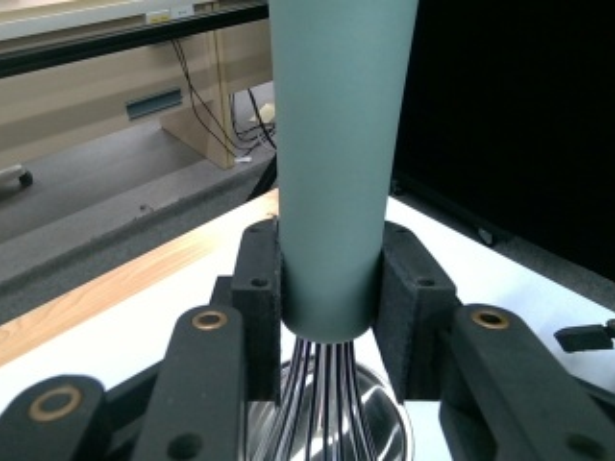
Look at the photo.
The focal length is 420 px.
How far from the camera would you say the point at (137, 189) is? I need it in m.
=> 1.663 meters
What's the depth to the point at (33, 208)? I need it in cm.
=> 154.8 centimeters
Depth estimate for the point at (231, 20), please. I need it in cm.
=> 110.0 centimeters
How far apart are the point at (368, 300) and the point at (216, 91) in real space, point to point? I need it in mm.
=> 1604 millimeters
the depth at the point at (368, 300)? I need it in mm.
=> 95 millimeters
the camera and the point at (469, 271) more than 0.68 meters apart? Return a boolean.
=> false
